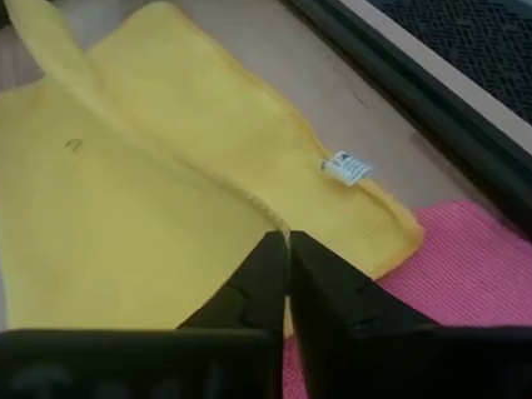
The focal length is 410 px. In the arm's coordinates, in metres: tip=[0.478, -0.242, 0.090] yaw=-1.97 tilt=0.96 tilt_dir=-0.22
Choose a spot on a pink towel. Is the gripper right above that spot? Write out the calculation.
Pink towel: at (477, 279)
Going straight down, the gripper lands at: (315, 328)
Gap right in the picture ≈ 0.071 m
Gap up in the picture ≈ 0.015 m
Picture right, in the arm's axes = (cos(yaw), sin(yaw)) = (cos(-1.97), sin(-1.97)) = (-0.389, -0.921)
Picture up, in the arm's axes = (-sin(yaw), cos(yaw)) = (0.921, -0.389)
Move = gap right × picture right + gap up × picture up = 0.071 × (-0.389, -0.921) + 0.015 × (0.921, -0.389) = (-0.014, -0.071) m
Goal = tip + move = (0.478, -0.242) + (-0.014, -0.071) = (0.464, -0.313) m
Distance to move = √((-0.014)² + (-0.071)²) = 0.072 m
Lined up (within 0.02 m)? 0.072 ≥ 0.02, so no
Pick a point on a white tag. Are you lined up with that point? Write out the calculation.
White tag: at (344, 168)
Going straight down, the gripper lands at: (315, 328)
Gap right in the picture ≈ 0.023 m
Gap up in the picture ≈ 0.079 m
Picture right, in the arm's axes = (cos(yaw), sin(yaw)) = (cos(-1.97), sin(-1.97)) = (-0.389, -0.921)
Picture up, in the arm's axes = (-sin(yaw), cos(yaw)) = (0.921, -0.389)
Move = gap right × picture right + gap up × picture up = 0.023 × (-0.389, -0.921) + 0.079 × (0.921, -0.389) = (0.064, -0.052) m
Goal = tip + move = (0.478, -0.242) + (0.064, -0.052) = (0.542, -0.294) m
Distance to move = √(0.064² + (-0.052)²) = 0.082 m
Lined up (within 0.02 m)? 0.082 ≥ 0.02, so no
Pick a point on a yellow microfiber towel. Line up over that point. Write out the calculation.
Yellow microfiber towel: at (147, 155)
Going straight down, the gripper lands at: (315, 328)
Gap right in the picture ≈ -0.098 m
Gap up in the picture ≈ 0.112 m
Picture right, in the arm's axes = (cos(yaw), sin(yaw)) = (cos(-1.97), sin(-1.97)) = (-0.389, -0.921)
Picture up, in the arm's axes = (-sin(yaw), cos(yaw)) = (0.921, -0.389)
Move = gap right × picture right + gap up × picture up = -0.098 × (-0.389, -0.921) + 0.112 × (0.921, -0.389) = (0.141, 0.047) m
Goal = tip + move = (0.478, -0.242) + (0.141, 0.047) = (0.619, -0.195) m
Distance to move = √(0.141² + 0.047²) = 0.149 m
Lined up to begin with (within 0.02 m)? 0.149 ≥ 0.02, so no
